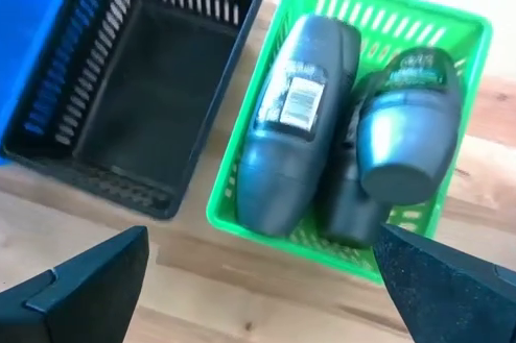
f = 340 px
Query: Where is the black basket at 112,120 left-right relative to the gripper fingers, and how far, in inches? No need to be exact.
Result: left 4 in
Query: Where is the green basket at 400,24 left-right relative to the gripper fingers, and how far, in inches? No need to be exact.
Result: right 3 in
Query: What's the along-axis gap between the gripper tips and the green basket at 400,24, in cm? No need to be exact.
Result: 13 cm
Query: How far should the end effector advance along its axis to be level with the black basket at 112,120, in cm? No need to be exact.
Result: 15 cm
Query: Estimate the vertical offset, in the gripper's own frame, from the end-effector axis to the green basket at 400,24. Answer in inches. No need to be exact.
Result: up 3 in
